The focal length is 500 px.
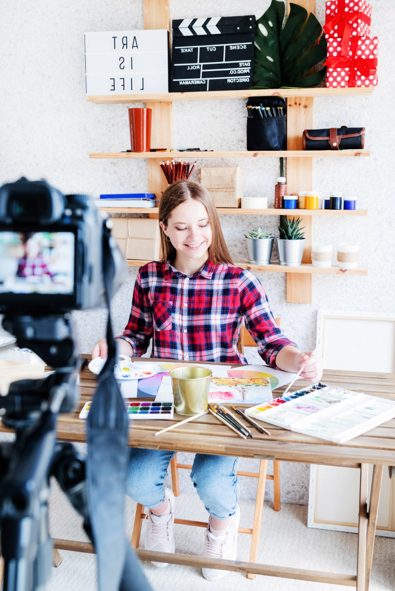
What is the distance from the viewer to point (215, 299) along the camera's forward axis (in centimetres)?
178

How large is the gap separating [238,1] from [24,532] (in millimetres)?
2286

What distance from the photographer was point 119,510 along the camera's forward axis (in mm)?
505

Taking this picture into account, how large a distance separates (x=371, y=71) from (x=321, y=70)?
216mm

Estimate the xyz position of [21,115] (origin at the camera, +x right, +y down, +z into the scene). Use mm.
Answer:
(-868, -888, 2441)

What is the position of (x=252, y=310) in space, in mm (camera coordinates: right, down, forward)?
(193, 53, 1734)

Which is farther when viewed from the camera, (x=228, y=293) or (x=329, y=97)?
(x=329, y=97)

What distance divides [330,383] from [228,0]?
5.71 ft

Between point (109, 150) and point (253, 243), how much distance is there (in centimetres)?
83

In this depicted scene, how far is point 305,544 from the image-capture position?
78.8 inches

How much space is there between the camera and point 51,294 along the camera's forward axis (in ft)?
1.60

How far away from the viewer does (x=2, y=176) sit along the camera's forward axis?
8.27ft

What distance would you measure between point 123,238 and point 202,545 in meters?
1.37

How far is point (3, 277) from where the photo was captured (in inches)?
19.4

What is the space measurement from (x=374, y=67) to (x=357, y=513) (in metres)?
1.83

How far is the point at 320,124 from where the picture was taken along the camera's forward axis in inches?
84.7

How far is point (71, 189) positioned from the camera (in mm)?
2461

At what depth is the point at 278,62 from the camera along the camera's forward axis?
212 centimetres

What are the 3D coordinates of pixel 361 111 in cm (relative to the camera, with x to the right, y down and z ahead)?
(69, -78, 209)

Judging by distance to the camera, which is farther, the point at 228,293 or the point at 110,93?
the point at 110,93

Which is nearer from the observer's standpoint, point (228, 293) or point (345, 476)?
point (228, 293)
